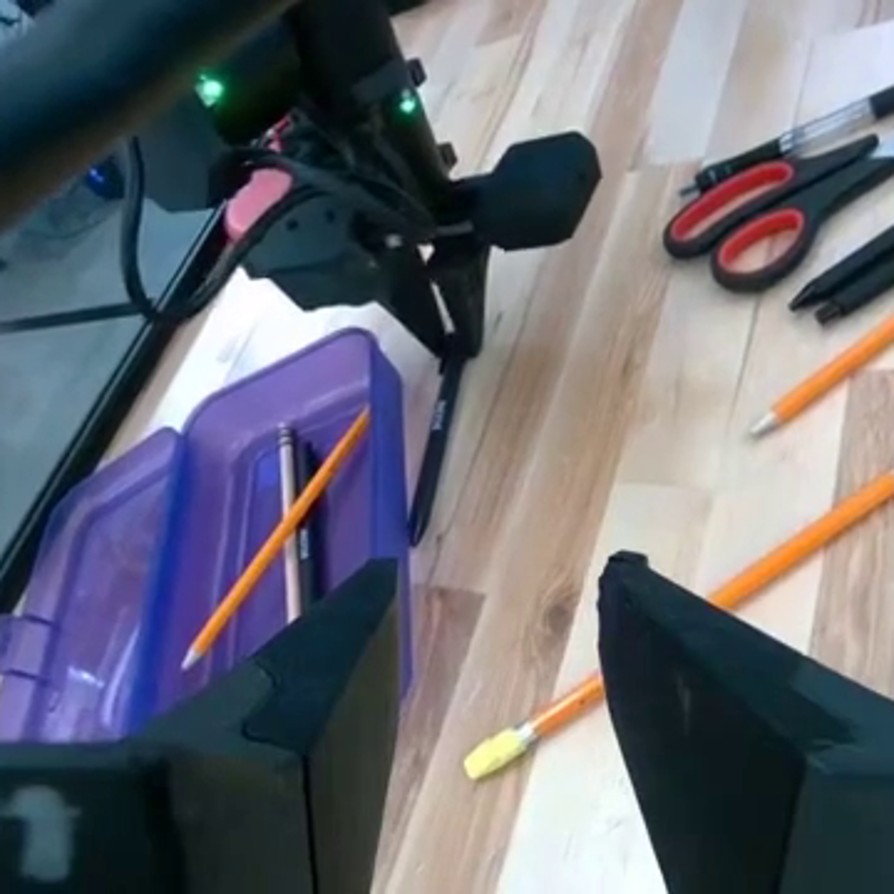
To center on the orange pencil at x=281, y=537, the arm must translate left.
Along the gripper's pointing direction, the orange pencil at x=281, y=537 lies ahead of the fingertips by 0.29 meters.
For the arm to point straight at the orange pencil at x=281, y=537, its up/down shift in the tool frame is 0.13 meters down.
